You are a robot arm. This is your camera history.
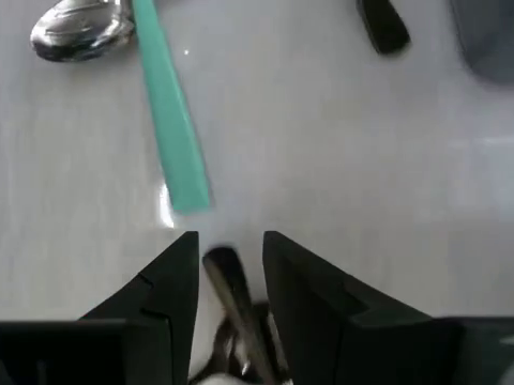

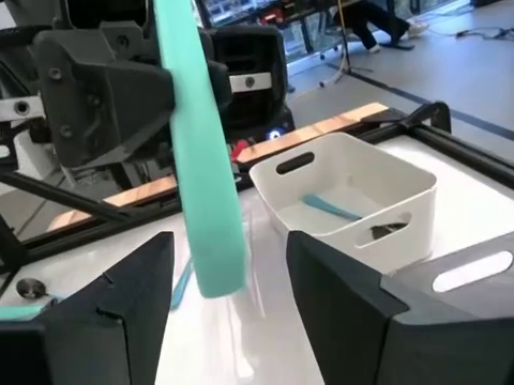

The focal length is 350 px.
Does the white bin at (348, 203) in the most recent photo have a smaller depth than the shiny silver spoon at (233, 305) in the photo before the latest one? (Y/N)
N
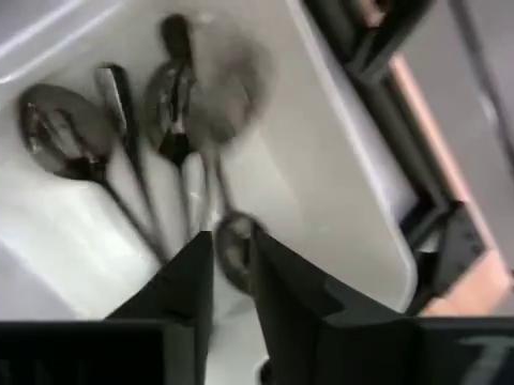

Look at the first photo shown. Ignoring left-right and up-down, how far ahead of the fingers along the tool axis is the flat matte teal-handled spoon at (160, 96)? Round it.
8 centimeters
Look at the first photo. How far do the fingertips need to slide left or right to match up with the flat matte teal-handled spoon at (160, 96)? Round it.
left by 3 centimeters
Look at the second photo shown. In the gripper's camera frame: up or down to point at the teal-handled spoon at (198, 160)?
up
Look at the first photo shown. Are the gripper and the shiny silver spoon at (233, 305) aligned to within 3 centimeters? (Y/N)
N
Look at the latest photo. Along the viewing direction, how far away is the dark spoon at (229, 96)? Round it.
20 centimeters
